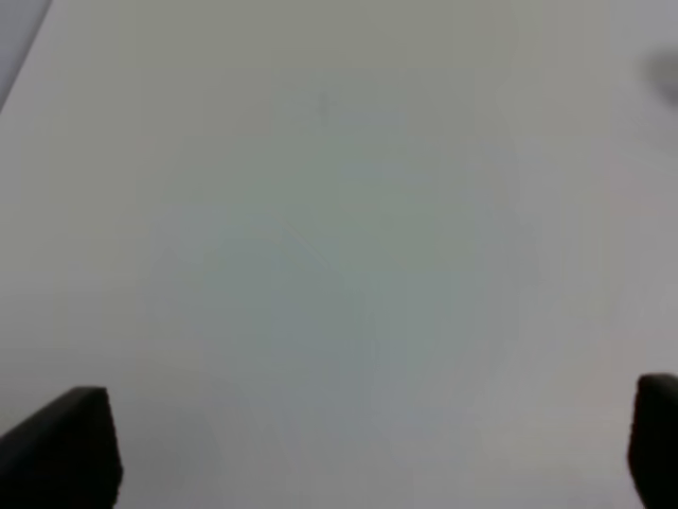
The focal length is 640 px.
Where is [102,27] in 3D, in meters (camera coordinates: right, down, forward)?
(-0.189, -0.179, 0.503)

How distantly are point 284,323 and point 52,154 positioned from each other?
20.6 cm

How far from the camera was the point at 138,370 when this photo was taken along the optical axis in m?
0.362

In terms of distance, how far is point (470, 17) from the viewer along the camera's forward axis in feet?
1.677

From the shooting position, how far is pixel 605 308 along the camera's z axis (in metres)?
0.385

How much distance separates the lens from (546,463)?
13.24 inches

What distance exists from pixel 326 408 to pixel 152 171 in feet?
0.663

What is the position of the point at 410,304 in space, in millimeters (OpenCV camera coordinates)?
(39, 28, 386)

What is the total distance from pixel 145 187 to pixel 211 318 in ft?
0.358

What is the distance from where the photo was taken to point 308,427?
34.6 cm

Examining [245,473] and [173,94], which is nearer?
[245,473]

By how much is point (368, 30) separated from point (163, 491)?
14.20 inches

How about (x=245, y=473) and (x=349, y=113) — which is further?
(x=349, y=113)

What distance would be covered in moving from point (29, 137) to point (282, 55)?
189 millimetres

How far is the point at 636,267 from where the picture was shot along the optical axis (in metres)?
0.399

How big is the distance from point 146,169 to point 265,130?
3.34 inches

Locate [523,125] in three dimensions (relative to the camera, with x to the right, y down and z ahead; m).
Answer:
(0.126, -0.094, 0.457)

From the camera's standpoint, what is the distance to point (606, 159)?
44.0 centimetres

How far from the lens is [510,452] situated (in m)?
0.339

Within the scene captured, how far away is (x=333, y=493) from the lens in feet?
1.073

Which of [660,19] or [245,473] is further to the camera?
[660,19]
